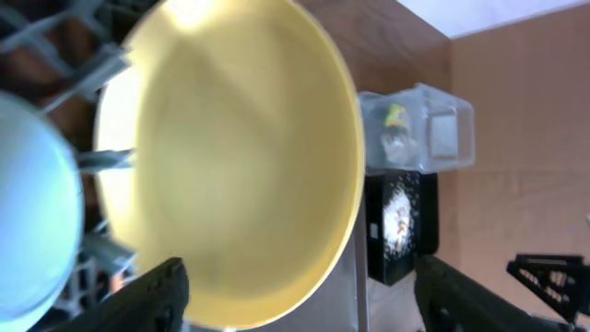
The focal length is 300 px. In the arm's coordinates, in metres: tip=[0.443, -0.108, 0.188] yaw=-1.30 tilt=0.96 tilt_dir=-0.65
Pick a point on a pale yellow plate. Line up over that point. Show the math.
Pale yellow plate: at (230, 106)
Going straight down, the gripper lands at: (124, 226)
Offset right in the image: about 0.031 m
Offset up in the image: about 0.073 m
Image right, in the arm's axes = (cos(yaw), sin(yaw)) = (cos(-1.30), sin(-1.30)) = (0.267, -0.964)
Image up, in the arm's axes = (-sin(yaw), cos(yaw)) = (0.964, 0.267)
Move = offset right * image right + offset up * image up = 0.031 * (0.267, -0.964) + 0.073 * (0.964, 0.267) = (0.079, -0.010) m
New position = tip + move = (0.443, -0.108) + (0.079, -0.010) = (0.522, -0.118) m
Distance to move = sqrt(0.079^2 + (-0.010)^2) = 0.080 m
Lined up to begin with (within 0.02 m)? 0.080 >= 0.02, so no
